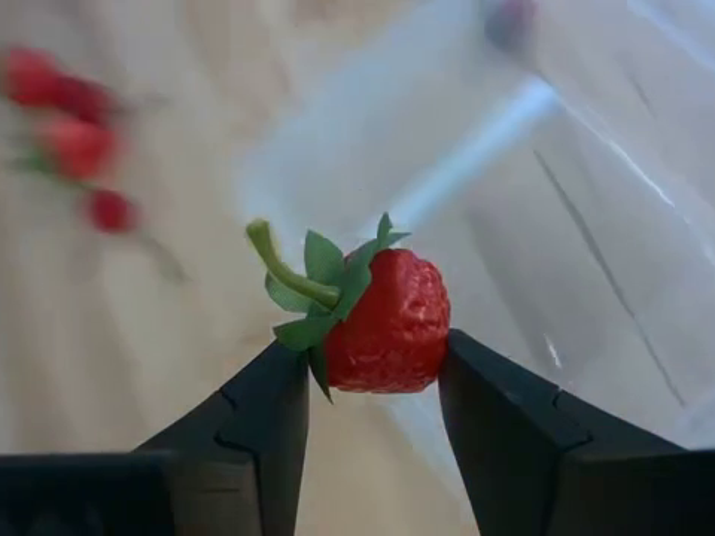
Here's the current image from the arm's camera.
Query: I need to know: is the small red strawberry at (385, 323) over 0.23 meters from the camera? Answer yes or no.
Result: No
Query: depth of the spot at (398, 420)
Result: ~0.22 meters
Query: Check whether the distance from the camera to the spot at (444, 495) is below 0.1 meters. Answer yes or no.
Result: No
